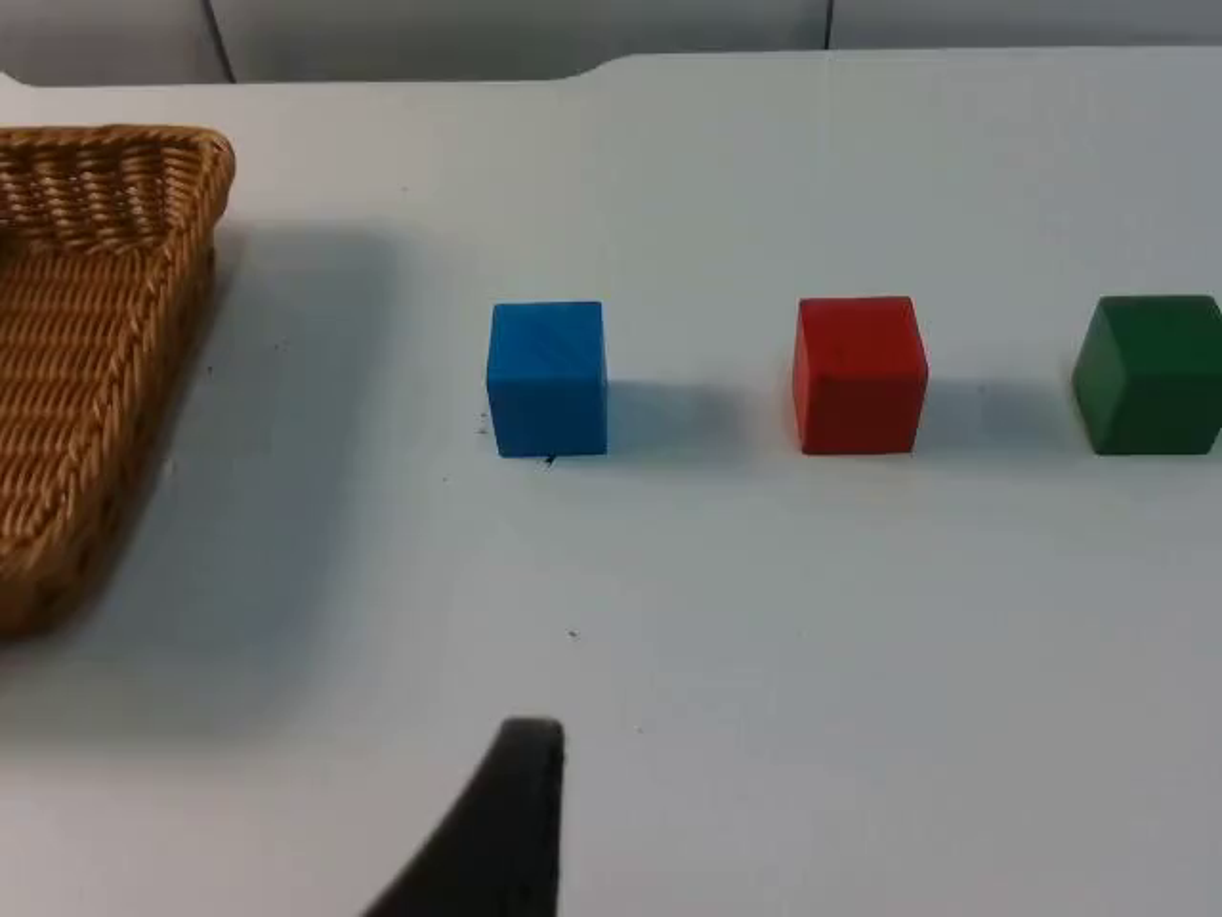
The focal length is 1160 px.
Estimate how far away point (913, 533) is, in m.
0.483
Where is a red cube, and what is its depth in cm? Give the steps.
Pixel: (860, 373)
Endpoints: (860, 298), (860, 453)
Apparent size = 453 − 298 = 155 px
Actual size ≈ 6.7 cm
Distance from the camera = focal length × actual size ÷ apparent size = 1160 × 6.7 ÷ 155 = 50.1 cm
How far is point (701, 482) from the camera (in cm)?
50.8
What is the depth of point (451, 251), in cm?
62.3
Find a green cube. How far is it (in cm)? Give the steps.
Pixel: (1150, 373)
Endpoints: (1146, 297), (1146, 453)
Apparent size = 453 − 297 = 156 px
Actual size ≈ 6.6 cm
Distance from the camera = focal length × actual size ÷ apparent size = 1160 × 6.6 ÷ 156 = 49.1 cm
